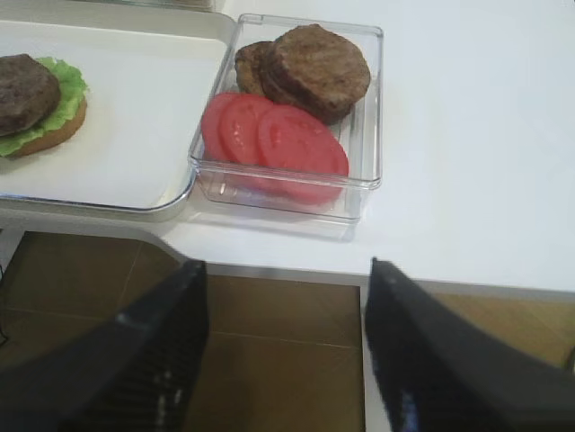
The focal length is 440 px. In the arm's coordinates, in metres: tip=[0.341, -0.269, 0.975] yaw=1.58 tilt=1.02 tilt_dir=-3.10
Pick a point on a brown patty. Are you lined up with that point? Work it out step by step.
Brown patty: at (29, 85)
Where the gripper would land, going straight down: (298, 415)
Gap right in the picture ≈ -0.207 m
Gap up in the picture ≈ 0.227 m
Picture right, in the arm's axes = (cos(yaw), sin(yaw)) = (cos(1.58), sin(1.58)) = (-0.009, 1.000)
Picture up, in the arm's axes = (-sin(yaw), cos(yaw)) = (-1.000, -0.009)
Move = gap right · picture right + gap up · picture up = -0.207 · (-0.009, 1.000) + 0.227 · (-1.000, -0.009) = (-0.225, -0.209) m
New position = tip + move = (0.341, -0.269) + (-0.225, -0.209) = (0.116, -0.478) m
Distance to move = √((-0.225)² + (-0.209)²) = 0.307 m
Lined up (within 0.02 m)? 0.307 ≥ 0.02, so no
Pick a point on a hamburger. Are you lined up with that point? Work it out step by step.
Hamburger: at (42, 99)
Where the gripper would land, going straight down: (298, 415)
Gap right in the picture ≈ -0.195 m
Gap up in the picture ≈ 0.217 m
Picture right, in the arm's axes = (cos(yaw), sin(yaw)) = (cos(1.58), sin(1.58)) = (-0.009, 1.000)
Picture up, in the arm's axes = (-sin(yaw), cos(yaw)) = (-1.000, -0.009)
Move = gap right · picture right + gap up · picture up = -0.195 · (-0.009, 1.000) + 0.217 · (-1.000, -0.009) = (-0.215, -0.197) m
New position = tip + move = (0.341, -0.269) + (-0.215, -0.197) = (0.126, -0.466) m
Distance to move = √((-0.215)² + (-0.197)²) = 0.292 m
Lined up (within 0.02 m)? 0.292 ≥ 0.02, so no
